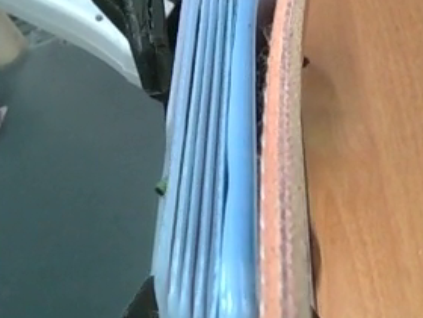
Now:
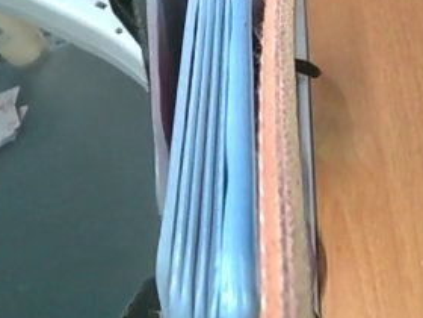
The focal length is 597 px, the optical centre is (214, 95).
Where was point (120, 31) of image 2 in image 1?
[100, 18]
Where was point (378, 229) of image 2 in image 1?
[373, 219]
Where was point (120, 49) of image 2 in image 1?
[100, 37]
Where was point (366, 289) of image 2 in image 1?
[363, 282]
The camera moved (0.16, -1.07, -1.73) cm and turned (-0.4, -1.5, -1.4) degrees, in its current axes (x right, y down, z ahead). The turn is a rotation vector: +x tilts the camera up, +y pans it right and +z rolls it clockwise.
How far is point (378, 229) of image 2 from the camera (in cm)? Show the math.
In image 1: (373, 219)
Lens distortion: small
Corrected for the turn = (373, 219) rotated by (0.4, 1.5, 1.4) degrees = (387, 220)
Shift in x = 387 - 378 = 9 px, too small to triangulate
Depth by eye ≈ 43.8 cm
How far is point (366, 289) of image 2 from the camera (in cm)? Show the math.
In image 1: (363, 282)
Lens distortion: small
Corrected for the turn = (363, 282) rotated by (0.4, 1.5, 1.4) degrees = (375, 282)
Shift in x = 375 - 366 = 9 px, too small to triangulate
Depth by eye ≈ 41.4 cm
